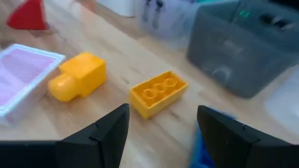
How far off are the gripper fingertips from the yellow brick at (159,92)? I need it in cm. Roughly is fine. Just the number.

6

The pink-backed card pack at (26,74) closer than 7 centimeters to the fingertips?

No

